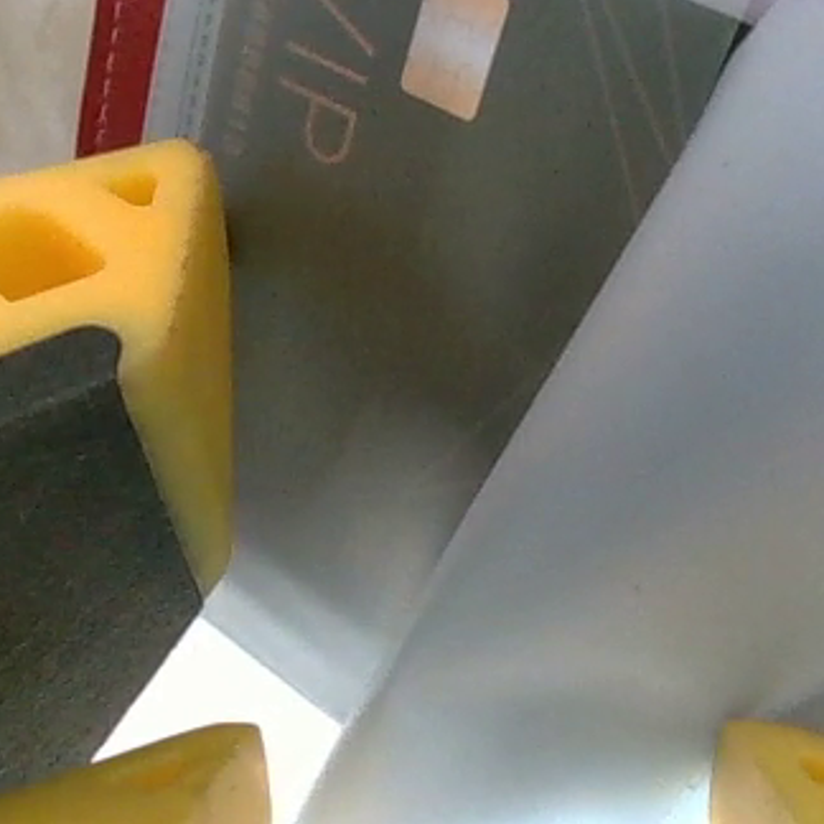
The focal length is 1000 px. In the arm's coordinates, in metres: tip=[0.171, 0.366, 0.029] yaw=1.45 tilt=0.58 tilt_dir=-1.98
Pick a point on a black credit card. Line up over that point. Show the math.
Black credit card: pixel (451, 113)
Going straight down, the gripper lands at: (535, 722)
Gap right in the image ≈ -0.011 m
Gap up in the image ≈ 0.059 m
Image right, in the arm's axes = (cos(yaw), sin(yaw)) = (cos(1.45), sin(1.45)) = (0.121, 0.993)
Image up, in the arm's axes = (-sin(yaw), cos(yaw)) = (-0.993, 0.121)
Move = gap right · image right + gap up · image up = -0.011 · (0.121, 0.993) + 0.059 · (-0.993, 0.121) = (-0.060, -0.004) m
Goal = tip + move = (0.171, 0.366) + (-0.060, -0.004) = (0.111, 0.362) m
Distance to move = √((-0.060)² + (-0.004)²) = 0.060 m
Lined up before the move (within 0.02 m)? 0.060 ≥ 0.02, so no
